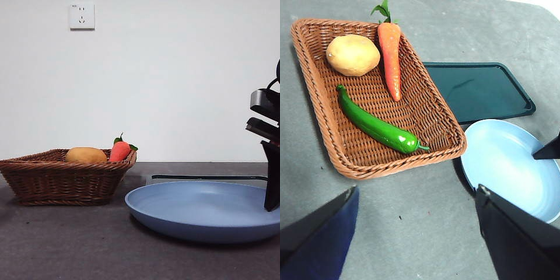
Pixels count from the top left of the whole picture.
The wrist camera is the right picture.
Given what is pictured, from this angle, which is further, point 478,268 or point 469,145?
point 469,145

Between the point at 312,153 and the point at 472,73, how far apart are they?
0.394 metres

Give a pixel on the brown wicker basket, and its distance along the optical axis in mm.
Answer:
[402,167], 324 mm

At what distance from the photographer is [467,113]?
51.1 cm

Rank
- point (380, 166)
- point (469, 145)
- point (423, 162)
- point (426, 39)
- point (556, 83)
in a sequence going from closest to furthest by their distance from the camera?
point (380, 166), point (423, 162), point (469, 145), point (426, 39), point (556, 83)

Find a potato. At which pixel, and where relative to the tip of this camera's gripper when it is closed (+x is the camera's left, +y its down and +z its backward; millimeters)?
(352, 55), offset (101, -154, -268)

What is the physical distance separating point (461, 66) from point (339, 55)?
0.294 metres

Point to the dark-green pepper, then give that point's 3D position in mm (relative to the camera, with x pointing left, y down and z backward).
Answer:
(380, 126), at (56, -18, -371)

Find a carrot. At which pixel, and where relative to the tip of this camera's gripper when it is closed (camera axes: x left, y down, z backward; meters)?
[389, 55], offset (0.049, -0.169, -0.312)

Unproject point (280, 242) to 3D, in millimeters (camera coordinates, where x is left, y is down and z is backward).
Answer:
(41, 30, -79)

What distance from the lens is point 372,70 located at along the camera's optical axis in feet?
1.556

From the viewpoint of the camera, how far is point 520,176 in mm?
467

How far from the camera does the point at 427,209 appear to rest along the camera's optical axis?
1.208 feet

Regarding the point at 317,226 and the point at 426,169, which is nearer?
the point at 317,226

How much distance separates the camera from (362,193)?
1.147 ft

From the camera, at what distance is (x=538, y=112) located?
60.6cm

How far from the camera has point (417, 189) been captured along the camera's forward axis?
1.251ft

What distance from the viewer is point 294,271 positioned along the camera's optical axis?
7.4cm

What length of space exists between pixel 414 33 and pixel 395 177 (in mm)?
381

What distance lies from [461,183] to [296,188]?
0.234 metres

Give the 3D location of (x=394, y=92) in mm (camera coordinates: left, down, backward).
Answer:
(42, -78, -439)

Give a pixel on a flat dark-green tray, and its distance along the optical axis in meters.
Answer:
[477,90], 0.566 meters
